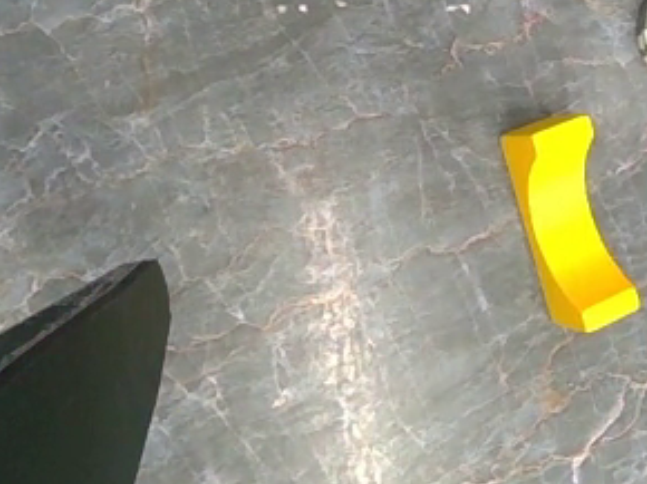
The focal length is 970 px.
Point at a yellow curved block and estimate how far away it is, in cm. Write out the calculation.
Position in the image: (587, 286)
Endpoints: (543, 120), (598, 327)
Size in pixels = √((598 - 543)² + (327 - 120)²) = 214 px
True size ≈ 7.8 cm
Distance from the camera = focal length · true size / size in pixels = 970 · 7.8 / 214 = 35.4 cm
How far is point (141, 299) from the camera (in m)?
0.137
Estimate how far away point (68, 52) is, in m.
0.296
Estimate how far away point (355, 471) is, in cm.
33.9
